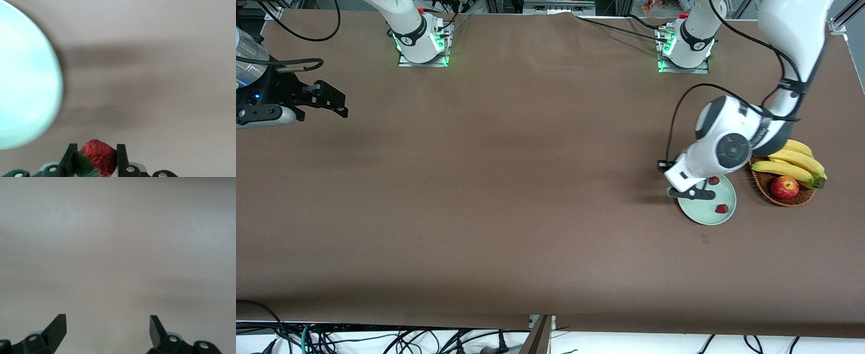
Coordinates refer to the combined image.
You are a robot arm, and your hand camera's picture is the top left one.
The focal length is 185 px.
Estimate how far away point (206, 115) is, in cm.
26.5
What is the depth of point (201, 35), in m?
0.229
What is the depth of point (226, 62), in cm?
24.0
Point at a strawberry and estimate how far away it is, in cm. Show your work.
Position in the image: (95, 161)
Edges: (79, 151), (111, 174)
Size in pixels = √((111 − 79)² + (174 − 151)²) = 39 px
Physical size ≈ 3.0 cm
Distance = focal length × physical size / size in pixels = 185 × 3.0 / 39 = 14.2 cm
